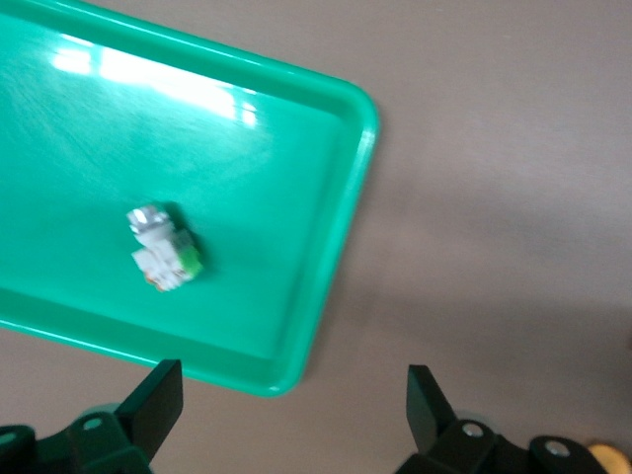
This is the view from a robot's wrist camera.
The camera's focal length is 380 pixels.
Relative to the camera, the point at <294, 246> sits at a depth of 30.7cm.
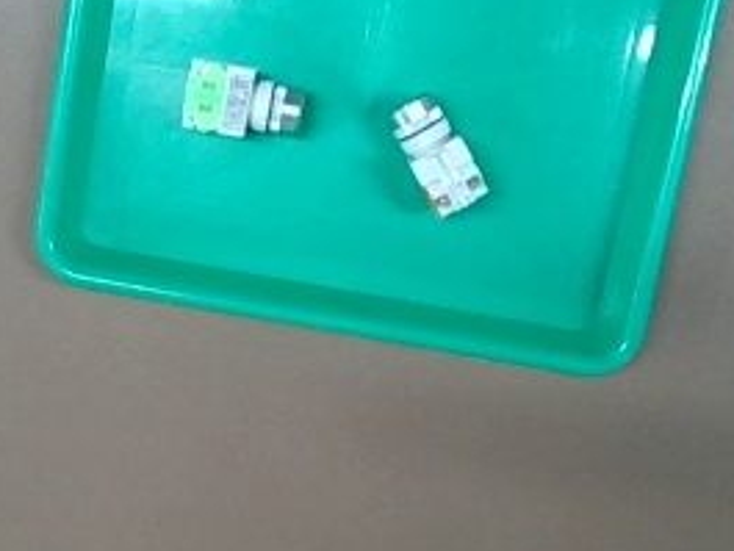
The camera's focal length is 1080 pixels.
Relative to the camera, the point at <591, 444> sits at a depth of 63.8cm.
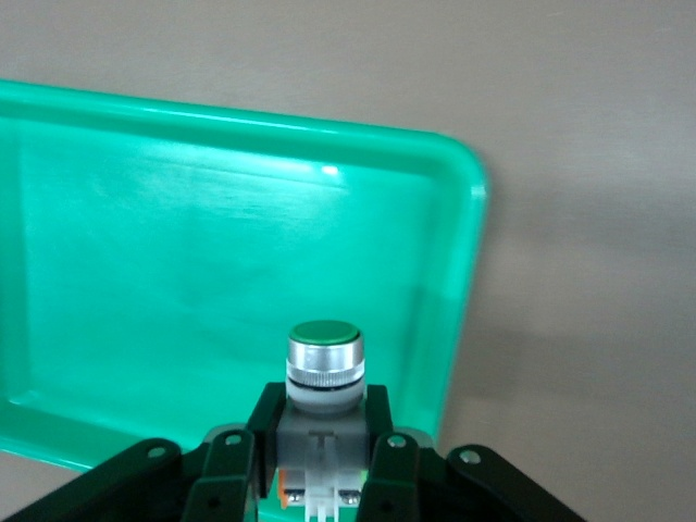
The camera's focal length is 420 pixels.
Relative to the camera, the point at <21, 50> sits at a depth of 25.8cm.
